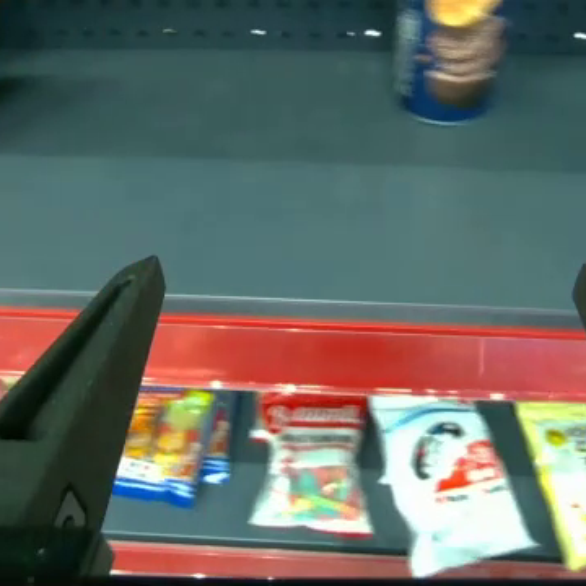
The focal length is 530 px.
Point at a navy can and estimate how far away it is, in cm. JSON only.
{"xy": [451, 31], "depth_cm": 31.8}
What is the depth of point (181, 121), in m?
0.364
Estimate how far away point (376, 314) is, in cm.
25.8
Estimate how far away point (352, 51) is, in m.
0.431
